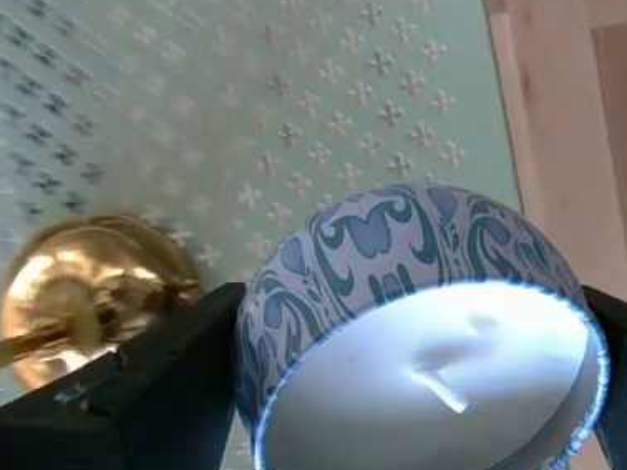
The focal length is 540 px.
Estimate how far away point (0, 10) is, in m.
0.173
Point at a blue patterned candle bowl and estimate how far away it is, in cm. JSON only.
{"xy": [422, 356], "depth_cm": 9.0}
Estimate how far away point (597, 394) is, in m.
0.089
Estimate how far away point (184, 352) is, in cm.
7.6
